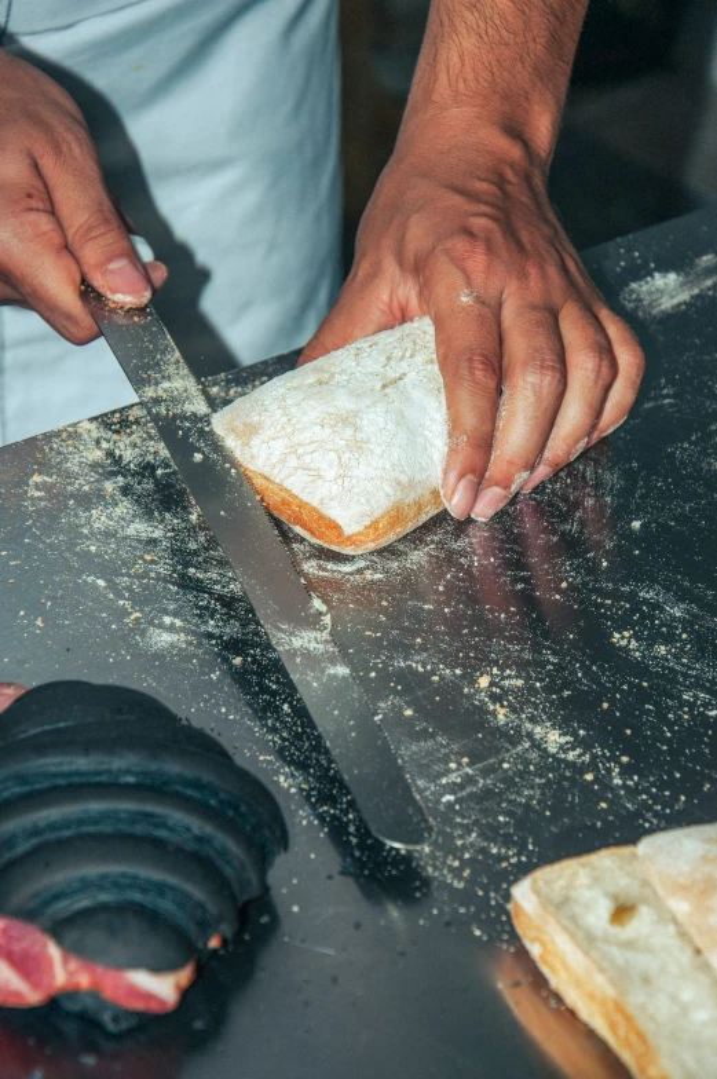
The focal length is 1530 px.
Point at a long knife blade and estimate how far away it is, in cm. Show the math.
Position in the image: (264, 570)
Edges: (87, 289), (413, 842)
Apparent size = √((413 − 87)² + (842 − 289)²) = 642 px
Real size ≈ 25.6 cm
Distance from the camera = focal length × real size / apparent size = 1530 × 25.6 / 642 = 61.0 cm
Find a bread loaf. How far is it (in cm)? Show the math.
Position in the image: (348, 439)
Edges: (263, 500), (439, 376)
Apparent size = √((439 − 263)² + (500 − 376)²) = 215 px
Real size ≈ 9.0 cm
Distance from the camera = focal length × real size / apparent size = 1530 × 9.0 / 215 = 64.0 cm
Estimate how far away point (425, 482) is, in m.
0.637
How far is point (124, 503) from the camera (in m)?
0.668
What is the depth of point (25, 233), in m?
0.675
